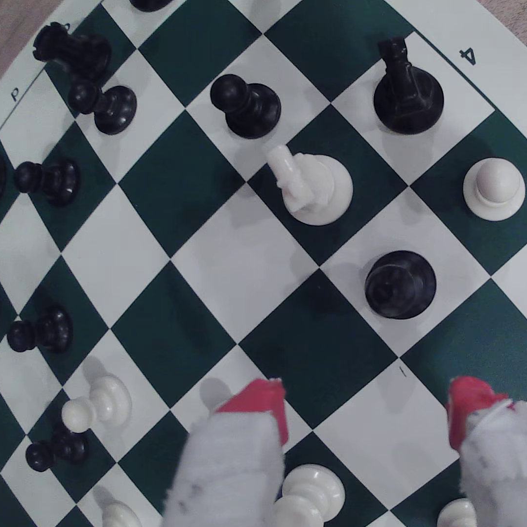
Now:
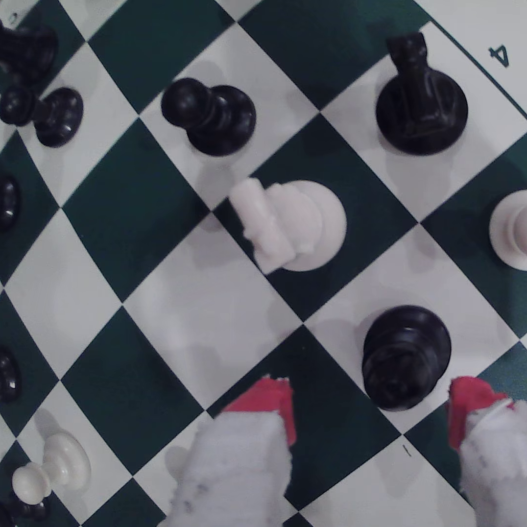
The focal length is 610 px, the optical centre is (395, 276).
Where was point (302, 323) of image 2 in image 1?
[319, 267]
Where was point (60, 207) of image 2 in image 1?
[116, 183]
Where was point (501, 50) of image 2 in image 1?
[469, 51]
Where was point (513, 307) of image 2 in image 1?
[484, 250]
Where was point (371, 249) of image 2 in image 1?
[372, 207]
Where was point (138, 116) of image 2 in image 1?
[184, 108]
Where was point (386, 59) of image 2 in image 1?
[380, 61]
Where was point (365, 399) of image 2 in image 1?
[367, 328]
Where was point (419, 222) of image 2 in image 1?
[408, 185]
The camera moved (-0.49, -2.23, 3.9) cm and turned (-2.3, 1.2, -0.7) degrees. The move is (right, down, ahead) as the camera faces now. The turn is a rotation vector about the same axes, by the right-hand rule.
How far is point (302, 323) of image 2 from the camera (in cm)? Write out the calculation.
Same point in image 1: (319, 267)
Lens distortion: small
With the camera's turn undone = (319, 267) rotated by (2.3, -1.2, 0.7) degrees = (306, 241)
Shift in y = 241 − 323 = -82 px
Pixels from centre = 241 − 276 = -35 px
Depth = (focal length × move down − pixels from centre × move ahead) / shift = (610 × (-2.23) − (-35) × 3.9) / (-82) = (-1360.3 − (-136.5)) / (-82) = -1223.8 / (-82) = 14.9 cm
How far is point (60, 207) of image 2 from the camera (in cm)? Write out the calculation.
Same point in image 1: (116, 183)
Lens distortion: too large to triangulate
Depth ≈ 15.2 cm
